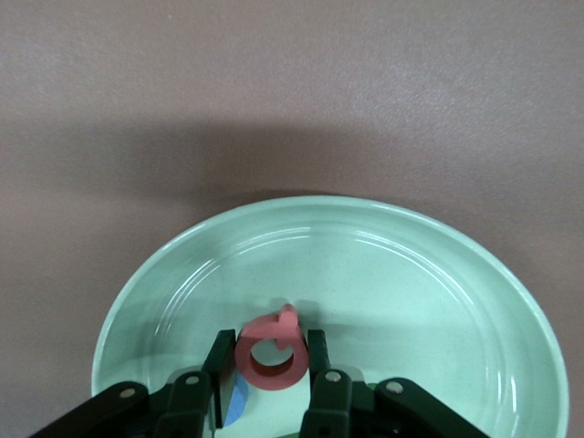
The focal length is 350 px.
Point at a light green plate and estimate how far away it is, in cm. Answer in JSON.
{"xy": [430, 273], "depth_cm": 15.1}
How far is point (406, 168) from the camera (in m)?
0.147
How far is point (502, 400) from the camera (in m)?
0.159
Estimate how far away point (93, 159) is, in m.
0.155
